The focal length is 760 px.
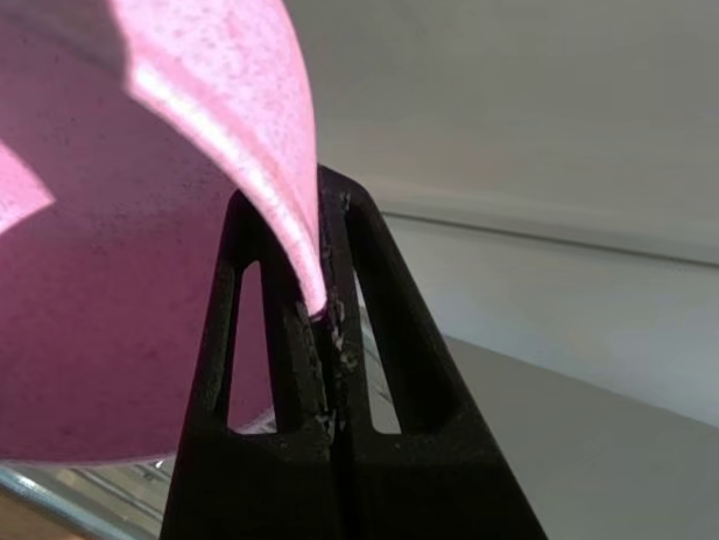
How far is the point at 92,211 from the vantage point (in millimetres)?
186

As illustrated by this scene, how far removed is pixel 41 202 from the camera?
0.605 feet

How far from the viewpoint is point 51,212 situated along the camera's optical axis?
0.612ft

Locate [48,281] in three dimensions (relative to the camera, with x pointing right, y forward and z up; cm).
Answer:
(-8.1, 18.8, -0.3)

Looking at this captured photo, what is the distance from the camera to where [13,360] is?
18.1 centimetres

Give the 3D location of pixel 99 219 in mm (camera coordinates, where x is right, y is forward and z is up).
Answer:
(-67, 187, 13)

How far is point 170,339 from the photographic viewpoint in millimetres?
178

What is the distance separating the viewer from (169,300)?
181 mm

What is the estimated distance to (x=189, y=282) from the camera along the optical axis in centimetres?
17.9

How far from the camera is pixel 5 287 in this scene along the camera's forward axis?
0.612ft

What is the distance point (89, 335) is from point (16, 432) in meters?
0.029

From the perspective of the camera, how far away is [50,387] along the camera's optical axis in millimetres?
179

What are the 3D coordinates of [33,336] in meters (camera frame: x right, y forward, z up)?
(-0.083, 0.184, -0.017)
